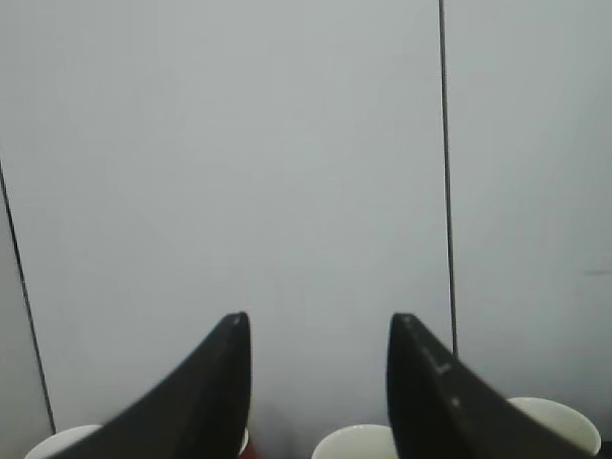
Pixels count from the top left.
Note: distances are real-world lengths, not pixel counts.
- Please determine how far apart the point at [169, 311] and the point at [18, 38] are. Roughly is fine.
- 27 centimetres
- Depth check: is the point at [99, 118] in front of the point at [538, 391] from the camera's point of view?
- Yep
- is the camera less than 90 centimetres away from the point at [17, 403]
- Yep
